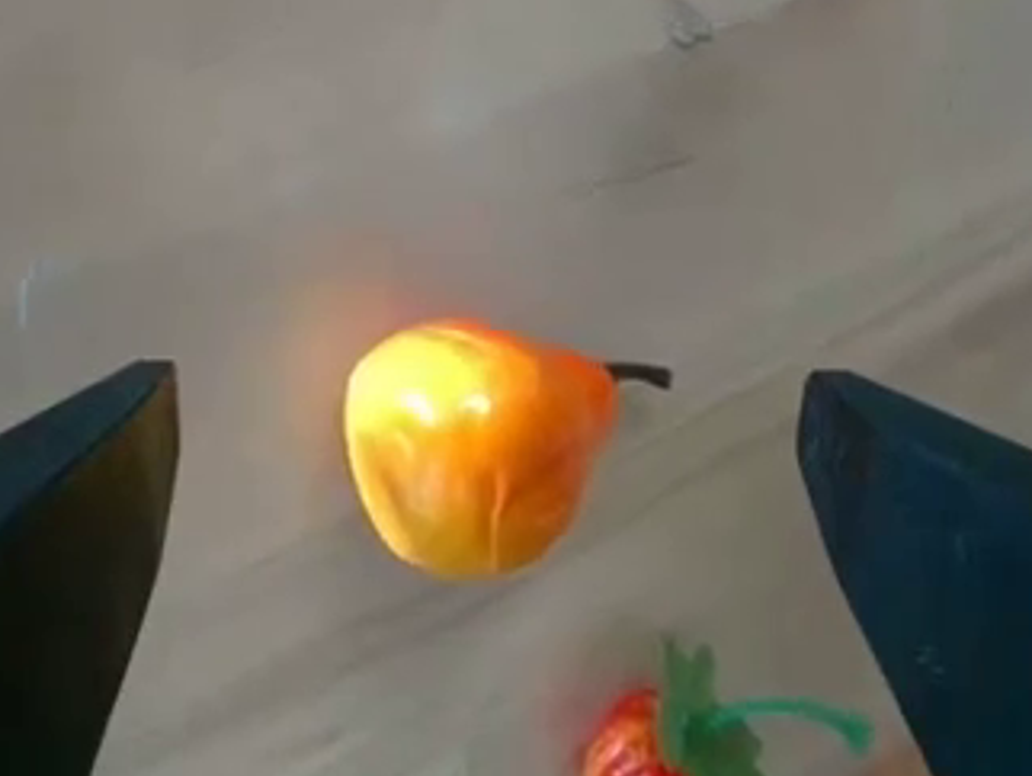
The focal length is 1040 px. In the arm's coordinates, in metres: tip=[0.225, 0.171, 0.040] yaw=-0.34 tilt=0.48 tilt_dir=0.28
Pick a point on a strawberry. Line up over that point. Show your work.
Strawberry: pixel (652, 764)
Where the gripper would land: (440, 406)
Offset right in the image ≈ 0.042 m
Offset up in the image ≈ -0.062 m
Image right, in the arm's axes = (cos(yaw), sin(yaw)) = (cos(-0.34), sin(-0.34)) = (0.943, -0.333)
Image up, in the arm's axes = (-sin(yaw), cos(yaw)) = (0.333, 0.943)
Move = offset right · image right + offset up · image up = 0.042 · (0.943, -0.333) + (-0.062) · (0.333, 0.943) = (0.019, -0.072) m
New position = tip + move = (0.225, 0.171) + (0.019, -0.072) = (0.244, 0.099) m
Length of the move = √(0.019² + (-0.072)²) = 0.074 m
Lined up before moving (within 0.02 m)? 0.074 ≥ 0.02, so no
